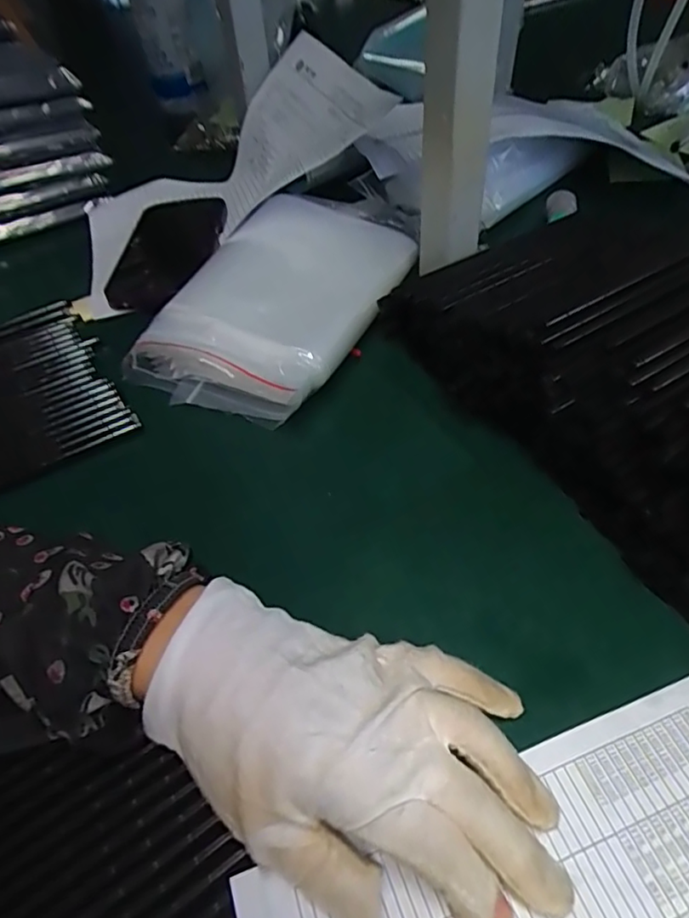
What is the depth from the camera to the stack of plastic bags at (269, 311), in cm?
42.5
